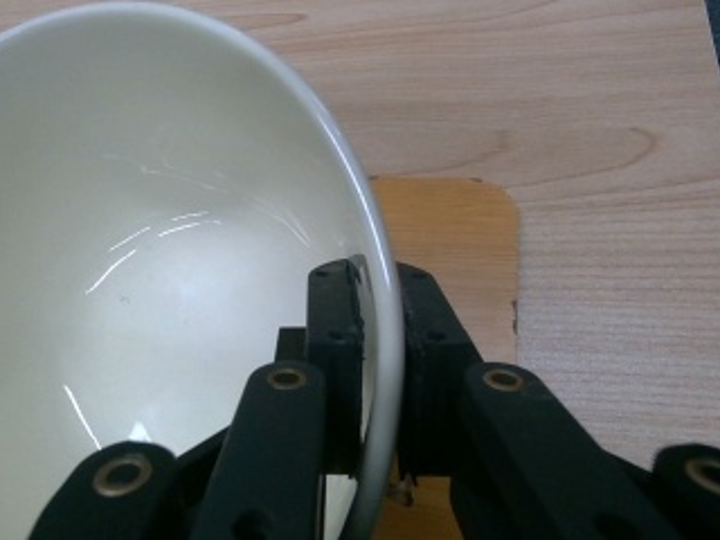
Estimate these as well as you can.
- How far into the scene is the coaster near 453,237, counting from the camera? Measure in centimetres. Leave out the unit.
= 14.7
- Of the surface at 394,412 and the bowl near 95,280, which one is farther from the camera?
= bowl near 95,280
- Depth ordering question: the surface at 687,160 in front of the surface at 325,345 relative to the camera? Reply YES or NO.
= NO.
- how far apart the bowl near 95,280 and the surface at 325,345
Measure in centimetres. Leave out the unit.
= 12.4
